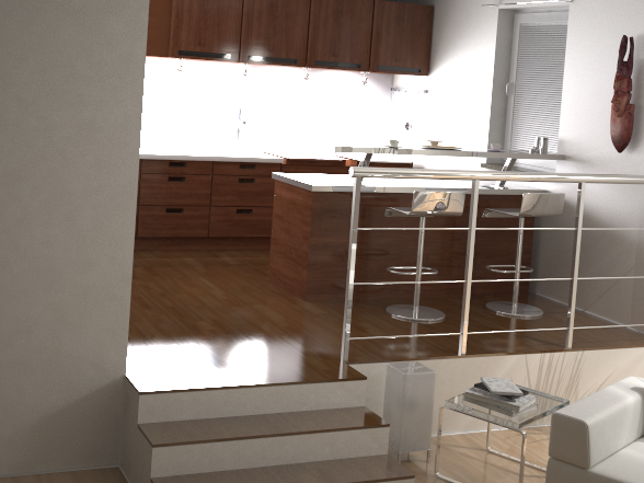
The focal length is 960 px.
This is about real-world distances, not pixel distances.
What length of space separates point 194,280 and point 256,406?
87.6 inches

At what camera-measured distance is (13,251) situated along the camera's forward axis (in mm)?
4383

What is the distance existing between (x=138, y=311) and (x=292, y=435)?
1.69 metres

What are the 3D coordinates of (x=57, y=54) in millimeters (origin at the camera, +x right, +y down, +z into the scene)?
(-1222, -859, 4295)

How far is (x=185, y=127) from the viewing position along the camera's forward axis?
8255 mm

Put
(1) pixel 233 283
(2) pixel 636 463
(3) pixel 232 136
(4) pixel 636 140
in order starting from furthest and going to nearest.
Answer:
(3) pixel 232 136, (1) pixel 233 283, (4) pixel 636 140, (2) pixel 636 463

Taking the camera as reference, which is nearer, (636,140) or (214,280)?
(636,140)

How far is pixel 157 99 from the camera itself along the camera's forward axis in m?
8.21

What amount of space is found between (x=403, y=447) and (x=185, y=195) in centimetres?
339

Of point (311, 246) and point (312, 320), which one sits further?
point (311, 246)

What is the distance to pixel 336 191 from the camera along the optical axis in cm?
651

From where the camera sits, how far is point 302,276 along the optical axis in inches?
260

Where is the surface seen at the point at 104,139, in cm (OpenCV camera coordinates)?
(-103, -48, 447)

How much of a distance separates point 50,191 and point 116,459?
1.38 metres

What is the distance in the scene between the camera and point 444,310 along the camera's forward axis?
21.9ft

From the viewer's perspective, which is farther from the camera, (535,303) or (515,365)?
(535,303)

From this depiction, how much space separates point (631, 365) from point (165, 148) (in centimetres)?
414

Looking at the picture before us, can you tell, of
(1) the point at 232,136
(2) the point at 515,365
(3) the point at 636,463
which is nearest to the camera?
(3) the point at 636,463

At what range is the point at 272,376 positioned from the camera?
16.2ft

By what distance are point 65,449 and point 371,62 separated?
15.7 ft

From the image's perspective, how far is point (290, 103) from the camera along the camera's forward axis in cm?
879

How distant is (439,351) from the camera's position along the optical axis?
567cm

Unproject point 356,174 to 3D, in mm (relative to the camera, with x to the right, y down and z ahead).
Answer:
(182, -357, 5117)
